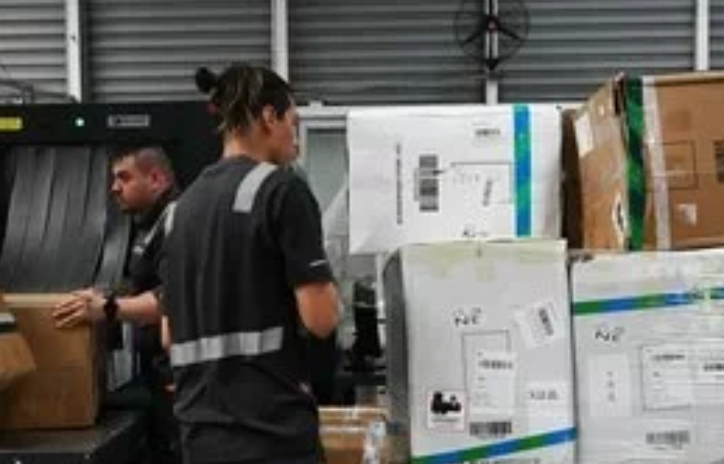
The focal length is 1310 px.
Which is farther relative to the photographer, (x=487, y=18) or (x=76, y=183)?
(x=487, y=18)

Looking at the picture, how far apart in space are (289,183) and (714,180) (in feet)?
3.42

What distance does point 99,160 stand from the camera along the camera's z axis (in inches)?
211

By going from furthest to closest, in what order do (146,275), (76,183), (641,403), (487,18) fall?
(487,18), (76,183), (146,275), (641,403)

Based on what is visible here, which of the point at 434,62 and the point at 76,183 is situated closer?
the point at 76,183

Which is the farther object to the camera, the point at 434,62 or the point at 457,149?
the point at 434,62

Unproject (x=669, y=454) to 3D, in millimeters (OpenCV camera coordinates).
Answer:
(747, 539, 3148)

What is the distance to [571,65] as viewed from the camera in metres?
12.5

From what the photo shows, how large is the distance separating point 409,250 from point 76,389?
152cm

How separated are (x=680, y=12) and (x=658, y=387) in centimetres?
986

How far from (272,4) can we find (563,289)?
9728 millimetres

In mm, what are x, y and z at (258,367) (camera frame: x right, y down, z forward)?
(-243, 318, 3070)

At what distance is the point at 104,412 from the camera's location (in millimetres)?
4503

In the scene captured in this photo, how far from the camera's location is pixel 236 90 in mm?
3227

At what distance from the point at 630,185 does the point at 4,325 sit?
196cm

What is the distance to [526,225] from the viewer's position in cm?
332

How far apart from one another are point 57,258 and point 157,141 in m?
0.65

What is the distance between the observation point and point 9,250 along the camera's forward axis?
17.2ft

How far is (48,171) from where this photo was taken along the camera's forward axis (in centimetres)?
536

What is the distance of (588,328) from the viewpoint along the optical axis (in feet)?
10.4

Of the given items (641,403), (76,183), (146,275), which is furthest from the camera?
(76,183)

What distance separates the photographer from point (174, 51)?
1267cm

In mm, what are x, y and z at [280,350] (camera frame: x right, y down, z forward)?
(-191, 280, 3086)
